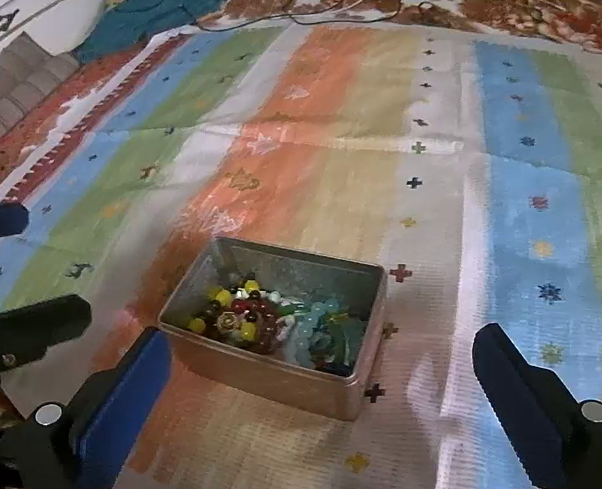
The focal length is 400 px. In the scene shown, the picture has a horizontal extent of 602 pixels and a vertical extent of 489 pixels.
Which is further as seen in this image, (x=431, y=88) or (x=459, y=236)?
(x=431, y=88)

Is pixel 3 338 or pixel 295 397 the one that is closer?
pixel 3 338

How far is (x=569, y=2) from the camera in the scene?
2.126ft

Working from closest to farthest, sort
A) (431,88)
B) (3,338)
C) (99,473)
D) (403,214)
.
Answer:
(99,473), (3,338), (403,214), (431,88)

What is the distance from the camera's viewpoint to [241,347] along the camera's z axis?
0.302 metres

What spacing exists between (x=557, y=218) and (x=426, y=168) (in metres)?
0.153

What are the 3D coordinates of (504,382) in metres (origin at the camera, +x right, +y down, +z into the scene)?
(0.052, 0.037, 0.088)

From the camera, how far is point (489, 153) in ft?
1.360

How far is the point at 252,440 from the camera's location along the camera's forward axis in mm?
248

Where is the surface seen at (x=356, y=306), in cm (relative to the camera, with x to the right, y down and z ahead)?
(4.3, 4.8, 30.0)

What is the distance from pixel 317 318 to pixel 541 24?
2.682ft

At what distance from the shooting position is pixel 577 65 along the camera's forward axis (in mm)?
550

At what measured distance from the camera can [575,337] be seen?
0.861ft

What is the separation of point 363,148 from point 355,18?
0.459 m

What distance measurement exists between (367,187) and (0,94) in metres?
0.856

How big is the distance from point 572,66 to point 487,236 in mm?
493

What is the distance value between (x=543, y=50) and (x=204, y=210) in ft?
2.233

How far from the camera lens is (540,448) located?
66 millimetres

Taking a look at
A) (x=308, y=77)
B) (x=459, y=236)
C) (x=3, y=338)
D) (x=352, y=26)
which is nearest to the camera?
(x=3, y=338)

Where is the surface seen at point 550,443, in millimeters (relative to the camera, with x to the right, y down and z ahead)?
(51, 43, 63)

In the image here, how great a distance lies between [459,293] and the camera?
0.308m

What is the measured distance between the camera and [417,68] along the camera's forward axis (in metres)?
0.562

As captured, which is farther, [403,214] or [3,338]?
[403,214]
